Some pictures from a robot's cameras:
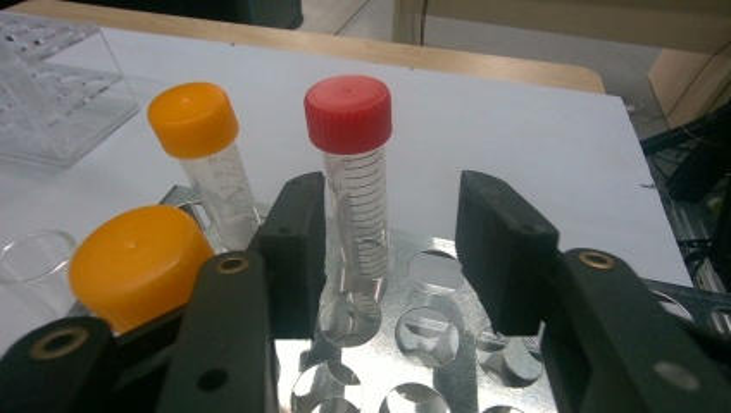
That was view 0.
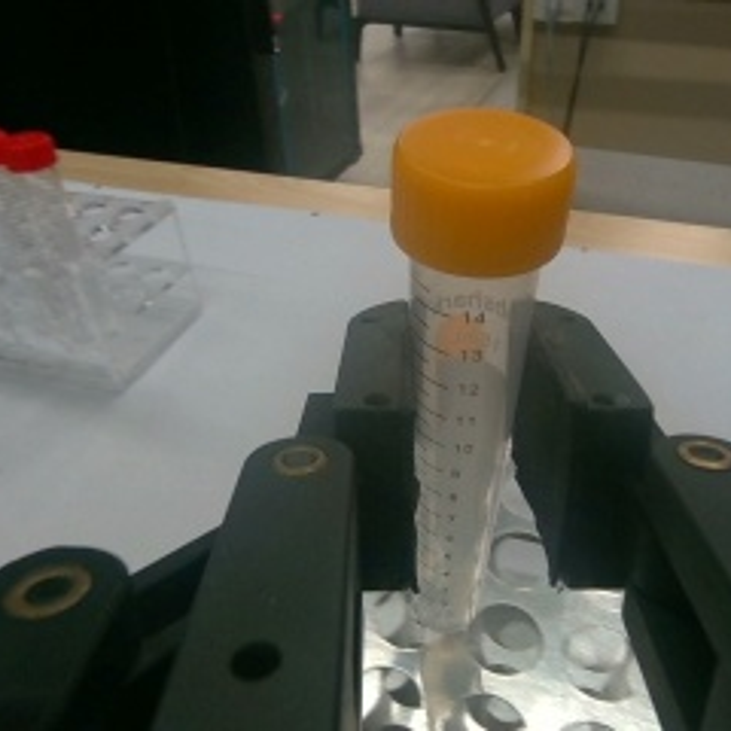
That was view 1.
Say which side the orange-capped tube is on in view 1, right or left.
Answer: right
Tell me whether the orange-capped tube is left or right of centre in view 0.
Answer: left
